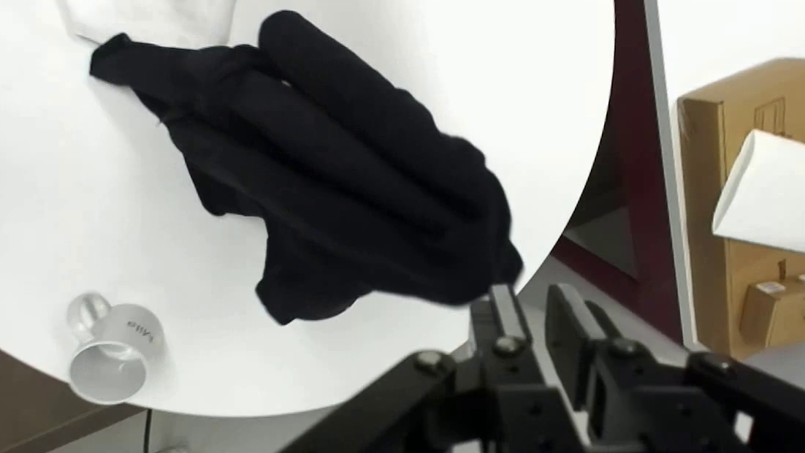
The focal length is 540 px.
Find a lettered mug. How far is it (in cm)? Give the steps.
Location: (116, 329)
Opposite edges: (115, 305), (115, 403)
Span in pixels = 403 - 305 = 98 px
Real span ≈ 11.4 cm
Distance from the camera = focal length * real span / span in pixels = 540 * 11.4 / 98 = 62.8 cm
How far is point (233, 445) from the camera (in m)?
1.081
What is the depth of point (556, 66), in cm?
69.9
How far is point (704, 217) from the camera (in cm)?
83.7
